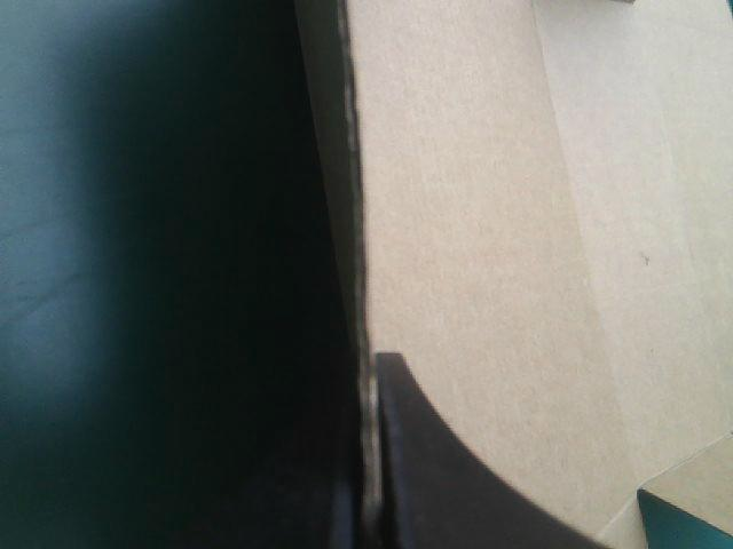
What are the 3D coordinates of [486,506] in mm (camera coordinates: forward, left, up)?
(66, -14, -30)

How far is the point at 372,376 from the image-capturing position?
4.12 inches

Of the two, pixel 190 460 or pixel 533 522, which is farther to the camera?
pixel 190 460

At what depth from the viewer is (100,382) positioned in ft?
0.531

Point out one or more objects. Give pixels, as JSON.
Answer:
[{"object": "board", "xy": [481, 228]}]

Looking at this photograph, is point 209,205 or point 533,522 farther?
point 209,205

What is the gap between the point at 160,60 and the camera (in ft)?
0.608

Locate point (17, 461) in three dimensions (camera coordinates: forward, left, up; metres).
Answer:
(0.149, 0.089, -0.056)

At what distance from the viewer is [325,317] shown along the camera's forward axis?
0.671 feet

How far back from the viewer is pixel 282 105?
0.683 feet

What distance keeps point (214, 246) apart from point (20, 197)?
0.056 meters

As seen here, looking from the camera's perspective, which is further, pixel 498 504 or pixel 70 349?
pixel 70 349

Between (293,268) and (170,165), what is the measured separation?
5.4 cm

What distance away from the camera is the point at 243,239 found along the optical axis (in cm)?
19.2

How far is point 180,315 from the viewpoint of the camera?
17.7 centimetres

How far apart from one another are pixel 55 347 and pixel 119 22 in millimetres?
102

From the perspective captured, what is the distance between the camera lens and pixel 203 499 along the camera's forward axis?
171 millimetres

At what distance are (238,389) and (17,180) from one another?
0.089 m
